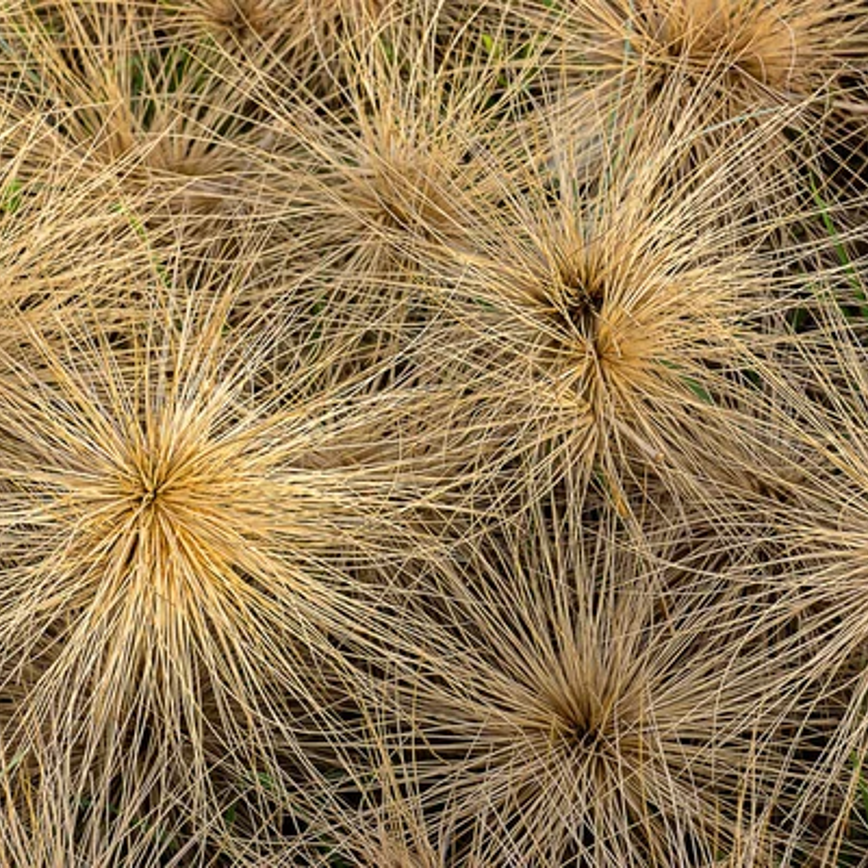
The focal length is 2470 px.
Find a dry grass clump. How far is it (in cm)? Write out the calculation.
Position in the image: (179, 543)
Edge pixels: (139, 790), (222, 265)
Size in the image = √((222 − 139)² + (790 − 265)²) = 532 px
True size ≈ 23.0 cm
Depth = focal length × true size / size in the image = 2470 × 23.0 / 532 = 106.8 cm
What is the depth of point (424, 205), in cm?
113.3
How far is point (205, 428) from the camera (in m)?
1.05
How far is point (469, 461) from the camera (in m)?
1.10
